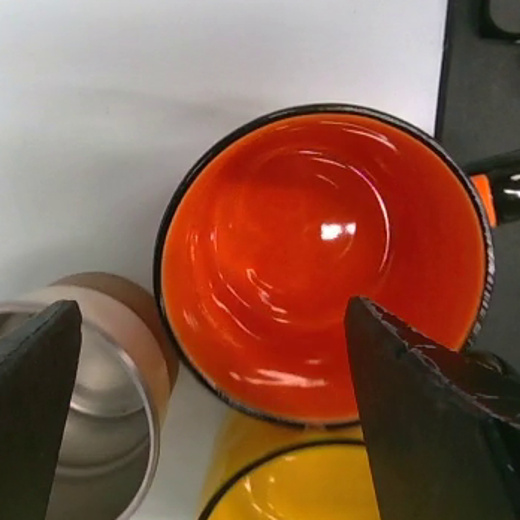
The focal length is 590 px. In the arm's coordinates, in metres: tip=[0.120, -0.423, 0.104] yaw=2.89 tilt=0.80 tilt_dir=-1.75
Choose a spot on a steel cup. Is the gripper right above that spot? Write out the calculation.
Steel cup: pixel (108, 437)
Spot straight below the gripper: (230, 275)
Gap right in the picture: about -0.049 m
Gap up in the picture: about -0.064 m
Picture right, in the arm's axes = (cos(yaw), sin(yaw)) = (cos(2.89), sin(2.89)) = (-0.969, 0.249)
Picture up, in the arm's axes = (-sin(yaw), cos(yaw)) = (-0.249, -0.969)
Move = gap right * picture right + gap up * picture up = -0.049 * (-0.969, 0.249) + (-0.064) * (-0.249, -0.969) = (0.063, 0.050) m
Target = tip + move = (0.120, -0.423) + (0.063, 0.050) = (0.183, -0.373) m
Distance to move = sqrt(0.063^2 + 0.050^2) = 0.080 m
Lined up (within 0.02 m)? 0.080 >= 0.02, so no
